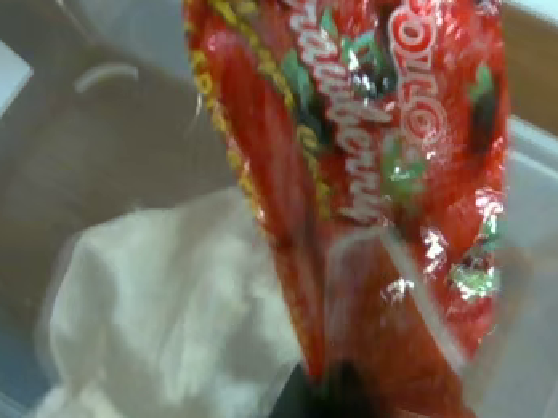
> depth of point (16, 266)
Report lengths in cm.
Roughly 30.8 centimetres from the viewpoint.
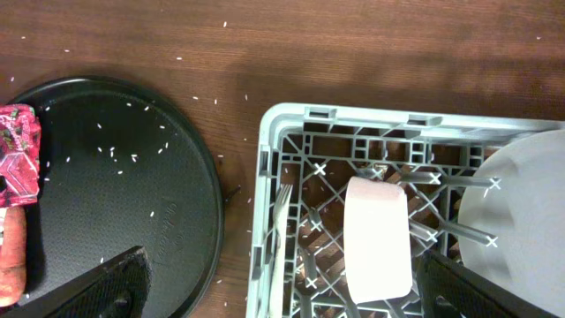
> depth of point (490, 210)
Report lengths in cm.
Roughly 30.3 centimetres from the viewpoint.
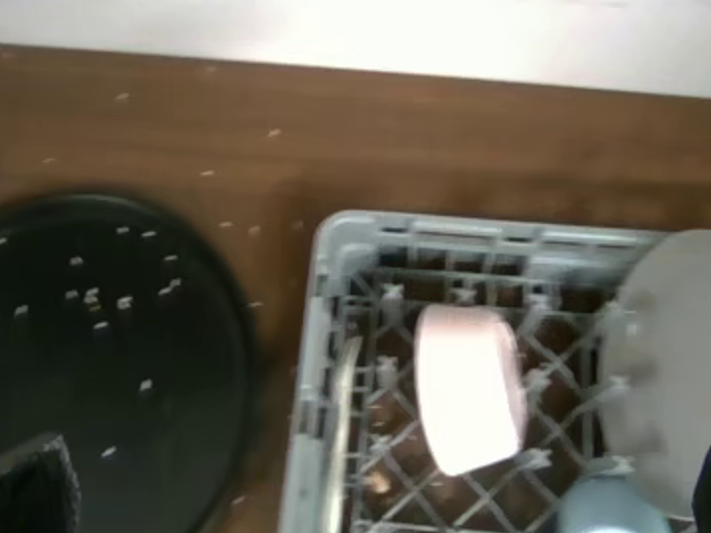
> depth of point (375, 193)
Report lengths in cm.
Roughly 60.2 centimetres from the viewpoint.
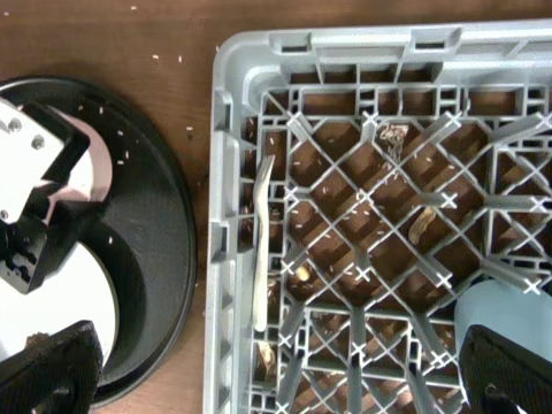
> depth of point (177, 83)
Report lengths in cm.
Roughly 38.2 centimetres from the viewpoint.
